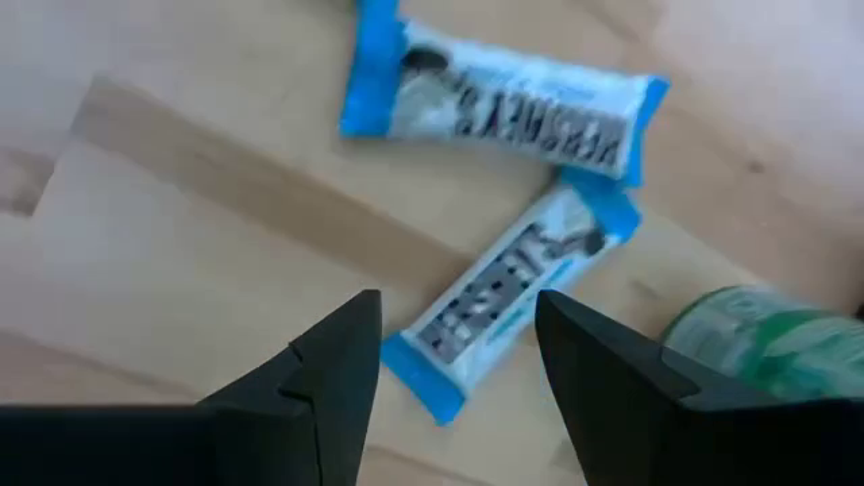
Which way would a fan aimed from the green can at [763, 336] at the blue-and-white packet at [506, 304] push the air, right or left as seen by the camera?
left
If the arm adds an item to the right end of the row formed by the blue-and-white packet at [506, 304] and the green can at [763, 336], which one does it go next to, the blue-and-white packet at [506, 304] or the green can at [763, 336]?
the green can
